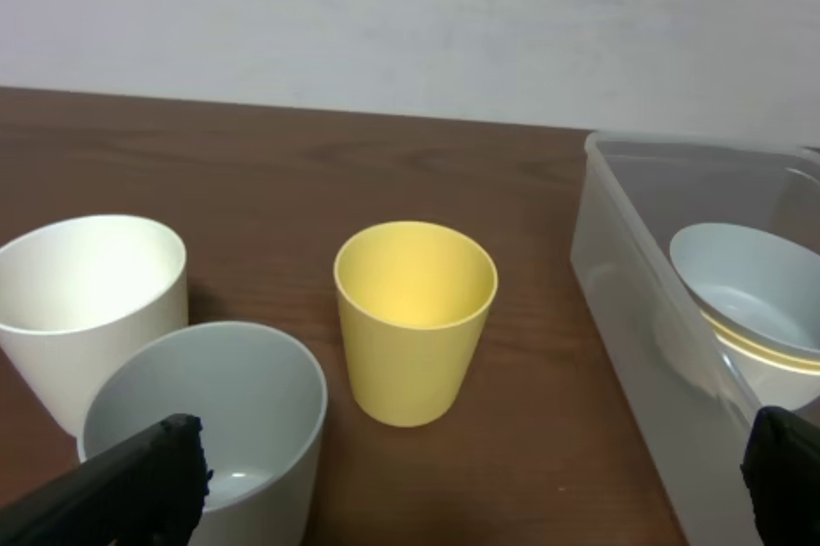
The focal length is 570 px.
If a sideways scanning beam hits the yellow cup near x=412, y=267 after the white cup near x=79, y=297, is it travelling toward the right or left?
right

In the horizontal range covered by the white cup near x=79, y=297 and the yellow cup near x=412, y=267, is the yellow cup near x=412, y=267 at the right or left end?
right

